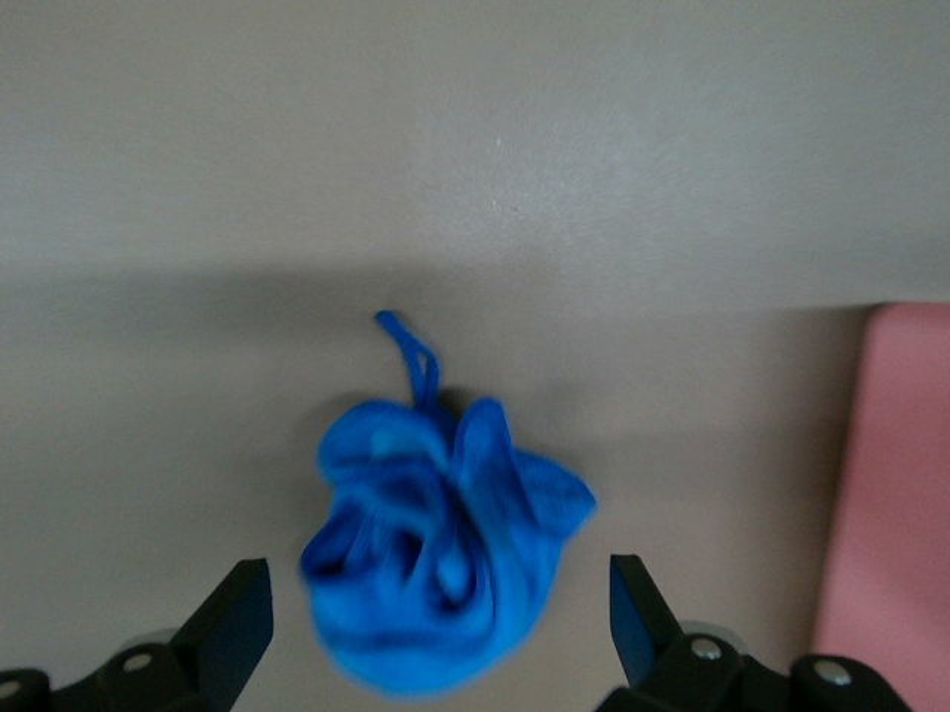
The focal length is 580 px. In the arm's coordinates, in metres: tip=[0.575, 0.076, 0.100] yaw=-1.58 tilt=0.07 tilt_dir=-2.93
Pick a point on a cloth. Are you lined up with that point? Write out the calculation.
Cloth: pixel (431, 564)
Going straight down, the gripper lands at: (445, 493)
Error right in the image ~ -0.006 m
Error up in the image ~ -0.027 m
Image right, in the arm's axes = (cos(yaw), sin(yaw)) = (cos(-1.58), sin(-1.58)) = (-0.009, -1.000)
Image up, in the arm's axes = (-sin(yaw), cos(yaw)) = (1.000, -0.009)
Move = error right * image right + error up * image up = -0.006 * (-0.009, -1.000) + (-0.027) * (1.000, -0.009) = (-0.027, 0.006) m
Goal = tip + move = (0.575, 0.076) + (-0.027, 0.006) = (0.548, 0.082) m
Length of the move = sqrt((-0.027)**2 + 0.006**2) = 0.028 m
Lined up (within 0.02 m)? 0.028 >= 0.02, so no
